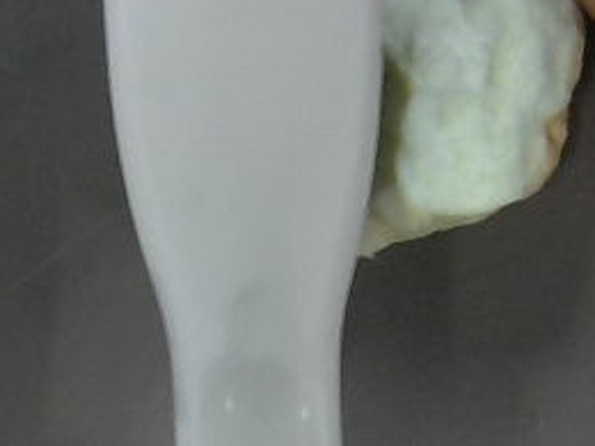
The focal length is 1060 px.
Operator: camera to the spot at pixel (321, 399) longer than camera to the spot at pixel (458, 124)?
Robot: Nope
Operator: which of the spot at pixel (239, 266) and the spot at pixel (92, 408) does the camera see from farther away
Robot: spot at pixel (92, 408)
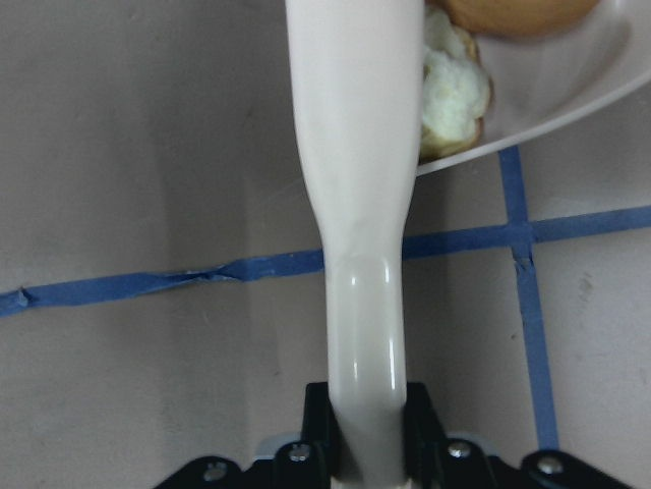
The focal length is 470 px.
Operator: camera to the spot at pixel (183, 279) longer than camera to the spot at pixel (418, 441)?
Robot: Yep
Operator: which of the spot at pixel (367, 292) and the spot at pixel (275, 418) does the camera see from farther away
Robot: spot at pixel (275, 418)
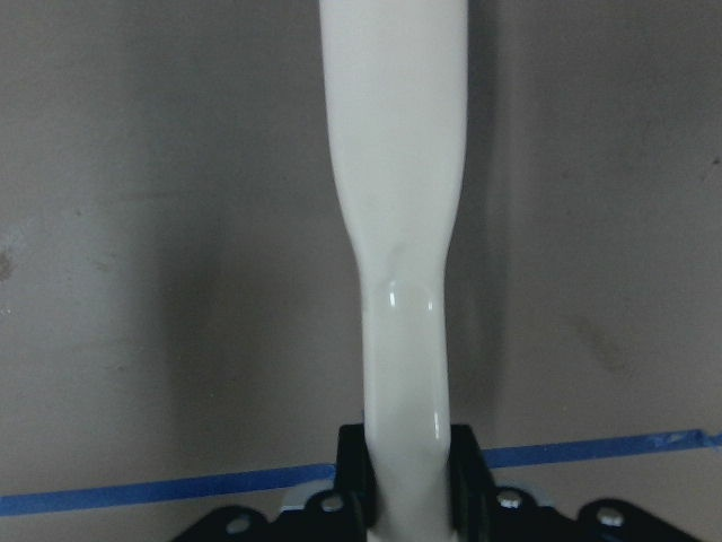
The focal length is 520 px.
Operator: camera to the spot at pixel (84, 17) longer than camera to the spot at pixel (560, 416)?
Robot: Nope
